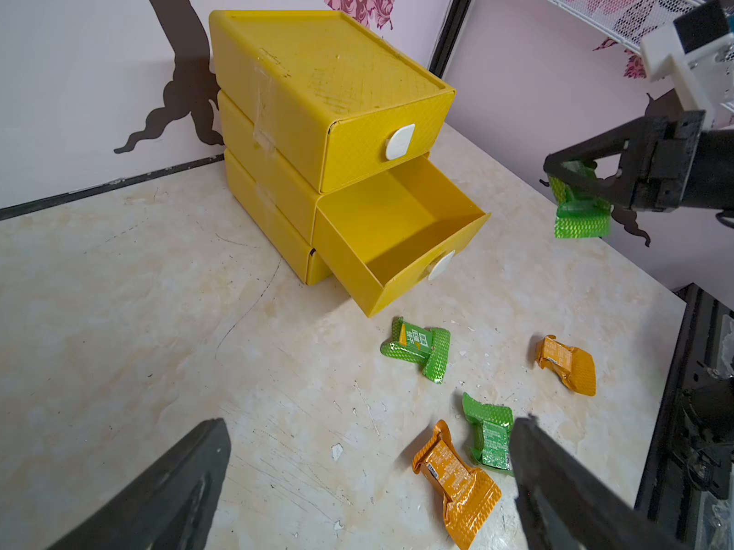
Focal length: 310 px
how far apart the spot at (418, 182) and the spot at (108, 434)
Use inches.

16.6

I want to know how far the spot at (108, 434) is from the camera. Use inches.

10.8

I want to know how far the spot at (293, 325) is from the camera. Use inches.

14.8

